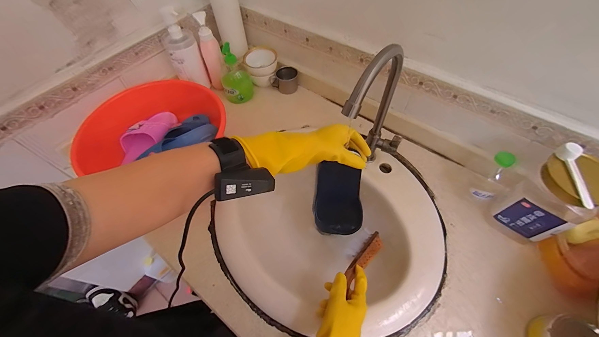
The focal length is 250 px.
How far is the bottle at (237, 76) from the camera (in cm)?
71.2
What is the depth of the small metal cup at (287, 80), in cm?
76.1
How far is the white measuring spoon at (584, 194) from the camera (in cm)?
39.2
